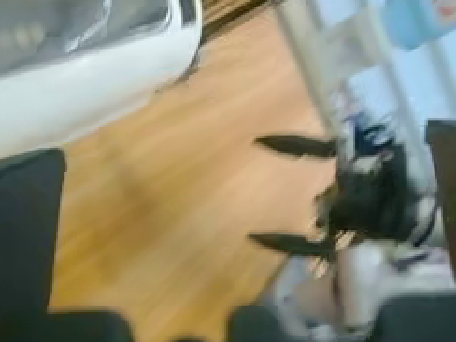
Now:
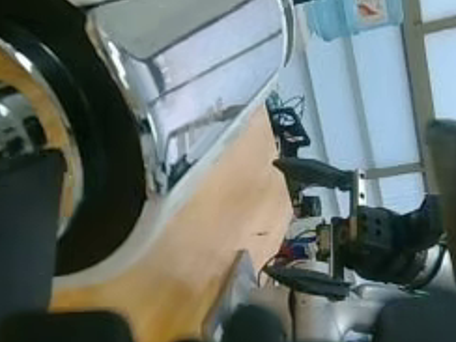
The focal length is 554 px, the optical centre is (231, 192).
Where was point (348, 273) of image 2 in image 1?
[343, 235]
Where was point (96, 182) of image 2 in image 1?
out of view
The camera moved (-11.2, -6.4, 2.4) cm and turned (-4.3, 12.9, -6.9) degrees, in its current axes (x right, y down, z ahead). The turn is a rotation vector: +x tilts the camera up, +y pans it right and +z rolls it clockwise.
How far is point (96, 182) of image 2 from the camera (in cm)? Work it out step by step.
In image 1: out of view, so can't triangulate
Depth ≈ 15.1 cm
